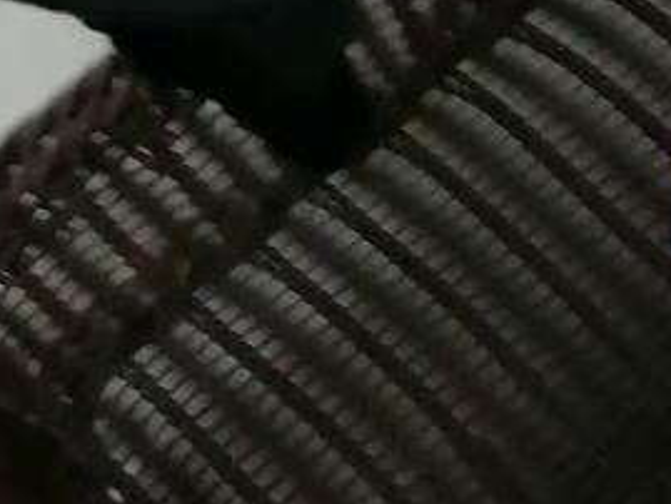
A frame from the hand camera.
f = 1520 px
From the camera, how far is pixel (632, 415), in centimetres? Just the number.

44.2

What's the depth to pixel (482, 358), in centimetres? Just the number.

45.4

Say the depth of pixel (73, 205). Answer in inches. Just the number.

17.2

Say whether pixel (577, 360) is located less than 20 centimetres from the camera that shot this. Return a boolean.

False

